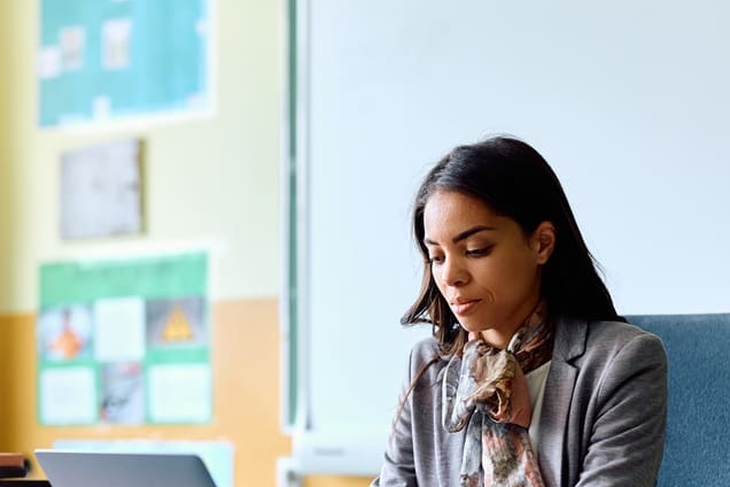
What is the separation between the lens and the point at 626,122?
9.14ft

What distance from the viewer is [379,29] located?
3.15 metres

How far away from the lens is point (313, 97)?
10.6ft

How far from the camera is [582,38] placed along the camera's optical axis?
9.37ft

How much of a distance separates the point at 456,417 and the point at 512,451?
90 mm

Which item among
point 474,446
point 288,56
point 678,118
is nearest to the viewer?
point 474,446

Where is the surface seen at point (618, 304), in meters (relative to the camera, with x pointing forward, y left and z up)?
(2.76, -0.51, -0.12)

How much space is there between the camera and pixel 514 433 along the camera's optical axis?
1.61 metres

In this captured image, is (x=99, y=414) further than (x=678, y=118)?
Yes

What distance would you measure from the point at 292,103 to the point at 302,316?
0.51 m

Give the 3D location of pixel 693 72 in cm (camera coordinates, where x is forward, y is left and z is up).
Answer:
(272, -65, 33)

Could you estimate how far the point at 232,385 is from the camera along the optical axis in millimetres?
3370

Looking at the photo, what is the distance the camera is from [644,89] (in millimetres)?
2775

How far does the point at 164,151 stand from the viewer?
354cm

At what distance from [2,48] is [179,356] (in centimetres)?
107

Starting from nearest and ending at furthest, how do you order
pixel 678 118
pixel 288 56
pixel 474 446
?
pixel 474 446 → pixel 678 118 → pixel 288 56

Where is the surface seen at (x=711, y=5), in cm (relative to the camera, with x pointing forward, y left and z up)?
(271, -68, 47)

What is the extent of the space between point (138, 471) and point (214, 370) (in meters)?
2.19

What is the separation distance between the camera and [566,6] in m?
2.88

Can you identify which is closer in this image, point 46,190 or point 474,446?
point 474,446

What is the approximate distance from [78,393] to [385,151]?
112 cm

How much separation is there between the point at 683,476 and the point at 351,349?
1.44m

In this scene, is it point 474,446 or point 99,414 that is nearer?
point 474,446
